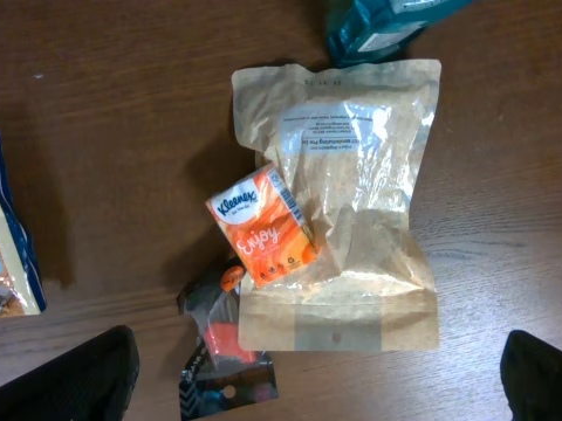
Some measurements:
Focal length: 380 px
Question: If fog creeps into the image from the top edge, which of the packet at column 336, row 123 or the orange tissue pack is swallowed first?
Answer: the packet

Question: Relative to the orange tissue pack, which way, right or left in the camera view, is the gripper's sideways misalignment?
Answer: right

